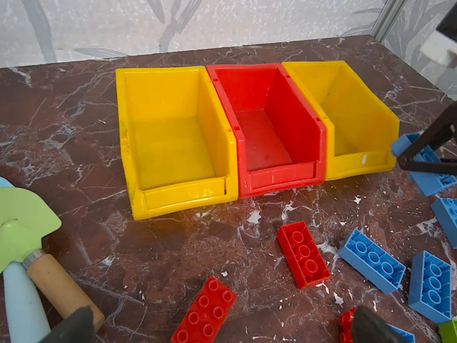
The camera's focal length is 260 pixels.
Q: Sweeping your eyes across the image from right to left, which do you reach first, the blue brick at pixel (364,255) or the long red lego at pixel (194,337)?
A: The blue brick
Q: If the long red lego at pixel (194,337) is nudged a bit to the right in the camera view, does the horizontal gap between it and the green trowel shrink?
A: No
Q: Would shifting the blue brick at pixel (364,255) a little to the left in the picture bring it closer to the green trowel there?
A: Yes
Q: Starting a slow downward pan at the top of the picture, which would a viewer see before the other: the long red lego at pixel (194,337) or the blue brick at pixel (364,255)?
A: The blue brick
